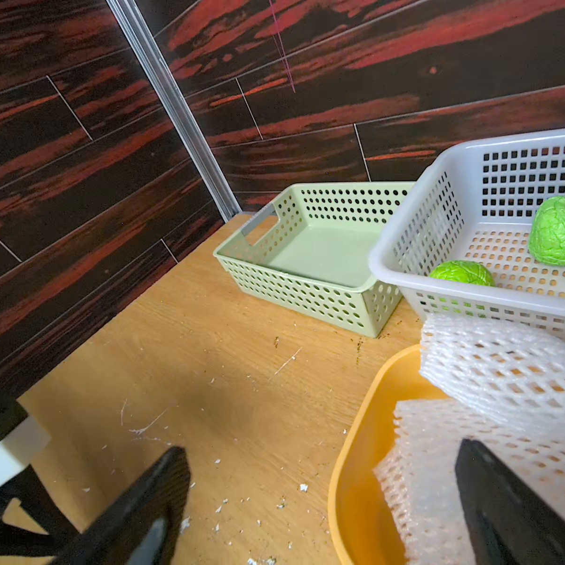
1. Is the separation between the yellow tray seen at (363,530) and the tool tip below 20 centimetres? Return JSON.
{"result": true}
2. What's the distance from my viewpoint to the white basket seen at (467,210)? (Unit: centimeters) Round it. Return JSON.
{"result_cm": 44}
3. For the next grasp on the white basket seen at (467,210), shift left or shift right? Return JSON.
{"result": "right"}
